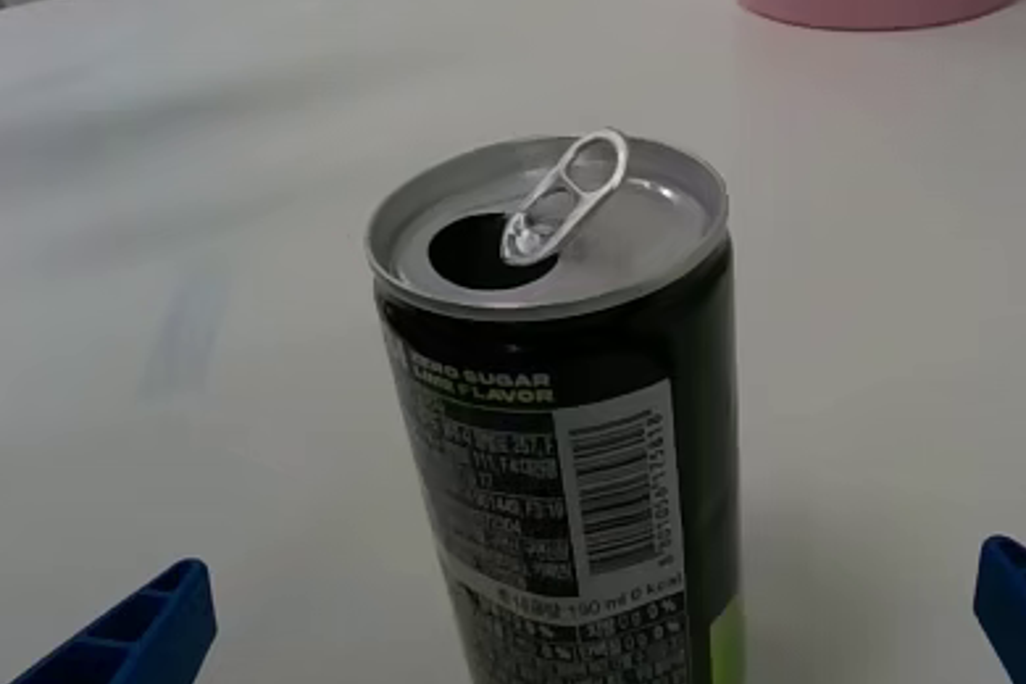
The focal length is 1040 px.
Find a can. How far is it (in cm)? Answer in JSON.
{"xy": [566, 369], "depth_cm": 13.1}
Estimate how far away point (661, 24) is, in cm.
54.8
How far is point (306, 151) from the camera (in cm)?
44.6
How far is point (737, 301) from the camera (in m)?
0.311
